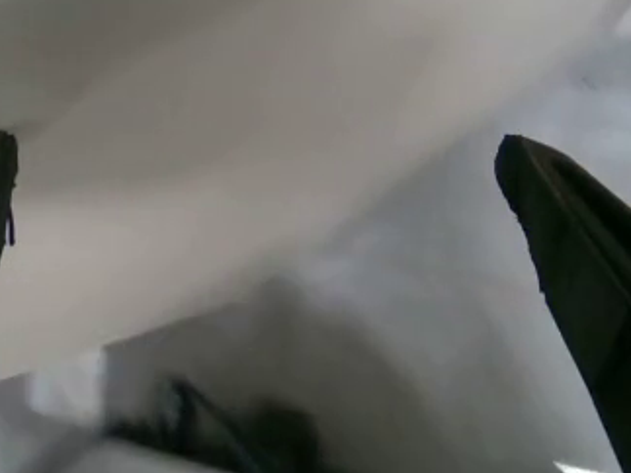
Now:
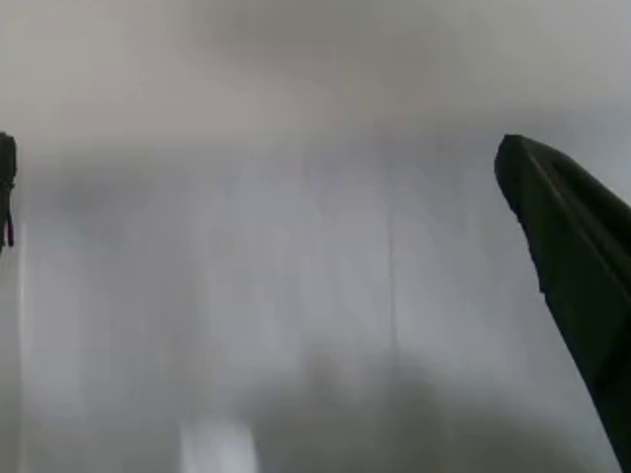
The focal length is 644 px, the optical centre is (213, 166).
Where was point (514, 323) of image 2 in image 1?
[387, 223]
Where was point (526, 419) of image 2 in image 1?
[381, 303]
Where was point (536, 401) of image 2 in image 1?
[392, 289]
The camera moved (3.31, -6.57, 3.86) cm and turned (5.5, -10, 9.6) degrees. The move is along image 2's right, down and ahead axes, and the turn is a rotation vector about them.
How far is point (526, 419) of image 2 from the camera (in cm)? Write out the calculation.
In image 1: (381, 303)
Lens distortion: small
Without the rotation = (381, 303) rotated by (-5.5, 10, -9.6) degrees = (542, 338)
Shift in y = 338 − 419 = -81 px
Pixels from centre = 338 − 166 = 172 px
Depth = (focal length × move down − pixels from centre × move ahead) / shift = (644 × (-6.57) − 172 × 3.86) / (-81) = (-4231.08 − 663.92) / (-81) = -4895 / (-81) = 60.4 cm
